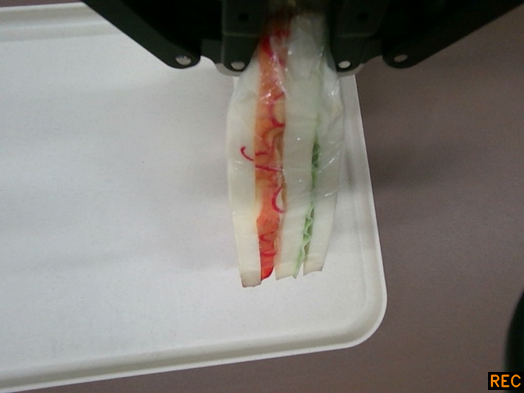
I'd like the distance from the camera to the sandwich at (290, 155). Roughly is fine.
12cm.
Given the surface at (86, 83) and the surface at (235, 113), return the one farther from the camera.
The surface at (86, 83).
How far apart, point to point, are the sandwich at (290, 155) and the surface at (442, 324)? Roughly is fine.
20cm.
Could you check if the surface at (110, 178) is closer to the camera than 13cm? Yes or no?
No.
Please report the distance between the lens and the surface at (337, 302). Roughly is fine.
23cm.
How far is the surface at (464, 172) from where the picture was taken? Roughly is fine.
25cm.
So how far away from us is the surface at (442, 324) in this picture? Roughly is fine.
23cm.
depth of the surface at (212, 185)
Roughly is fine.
23cm.
